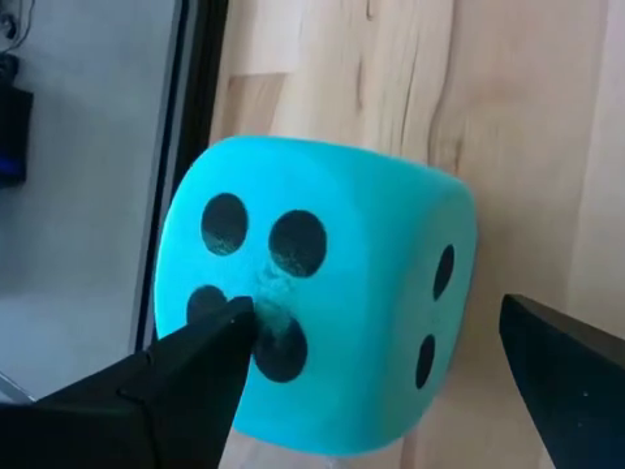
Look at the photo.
Could you check which is nearer to the camera, the point at 389,77 or the point at 261,270?
(A) the point at 261,270
(B) the point at 389,77
A

Say the depth of the point at 466,146.
(A) 432 millimetres
(B) 159 millimetres
(C) 262 millimetres
B

Estimate depth: the point at 365,202.
(A) 94 millimetres
(B) 59 millimetres
(C) 38 millimetres
(D) 24 millimetres
A

I'd like the distance from the camera to the point at 556,400.
(A) 248 millimetres
(B) 80 millimetres
(C) 141 millimetres
B

How much distance separates the camera from the point at 600,113?
(A) 134 millimetres
(B) 253 millimetres
(C) 71 millimetres
(D) 38 millimetres
A

distance from camera to the point at 603,117?
(A) 68 millimetres
(B) 134 millimetres
B

